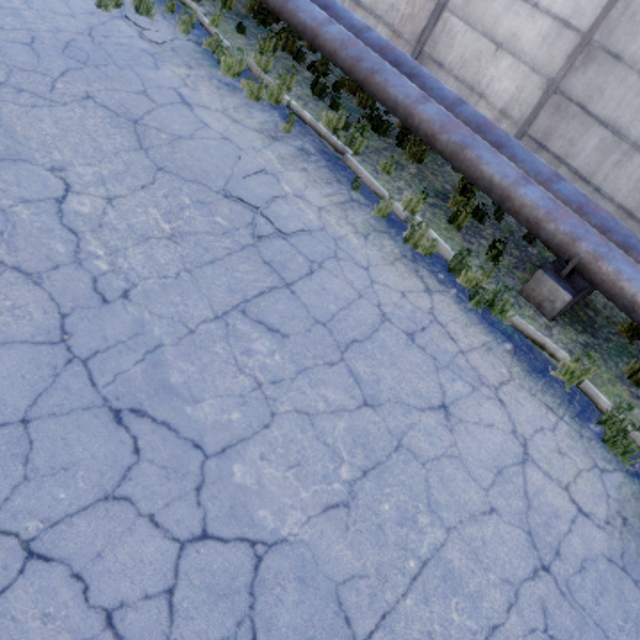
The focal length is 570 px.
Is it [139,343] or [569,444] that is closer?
[139,343]

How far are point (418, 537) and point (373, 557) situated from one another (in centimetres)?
48

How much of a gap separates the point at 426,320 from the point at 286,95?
478cm

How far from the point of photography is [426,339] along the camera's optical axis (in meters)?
6.67

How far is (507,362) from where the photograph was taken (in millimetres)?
6975

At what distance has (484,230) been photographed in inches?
354

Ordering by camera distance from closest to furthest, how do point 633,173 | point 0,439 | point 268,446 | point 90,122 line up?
point 0,439 → point 268,446 → point 90,122 → point 633,173

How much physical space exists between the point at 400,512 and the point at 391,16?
10.4 meters

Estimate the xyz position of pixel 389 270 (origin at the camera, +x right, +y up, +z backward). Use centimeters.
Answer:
(89, 68, -728)

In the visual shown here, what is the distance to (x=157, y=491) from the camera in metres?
4.36

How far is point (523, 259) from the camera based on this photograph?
887cm

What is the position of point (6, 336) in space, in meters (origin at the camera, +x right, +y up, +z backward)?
(-2.51, -0.10, -4.64)

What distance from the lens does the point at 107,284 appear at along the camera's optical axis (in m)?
5.36

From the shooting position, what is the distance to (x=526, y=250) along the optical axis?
9.12 meters

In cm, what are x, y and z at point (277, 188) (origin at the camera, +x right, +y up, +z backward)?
(-58, 179, -744)

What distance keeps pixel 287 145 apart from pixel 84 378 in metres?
5.03

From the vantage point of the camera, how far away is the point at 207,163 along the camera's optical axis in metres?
7.26

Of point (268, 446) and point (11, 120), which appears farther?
point (11, 120)

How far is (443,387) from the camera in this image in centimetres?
625

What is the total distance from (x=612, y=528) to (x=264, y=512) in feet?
11.7

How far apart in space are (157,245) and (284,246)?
59.5 inches

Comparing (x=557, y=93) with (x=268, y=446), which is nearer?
(x=268, y=446)

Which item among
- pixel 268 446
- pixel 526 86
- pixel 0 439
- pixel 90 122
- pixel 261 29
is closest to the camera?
pixel 0 439
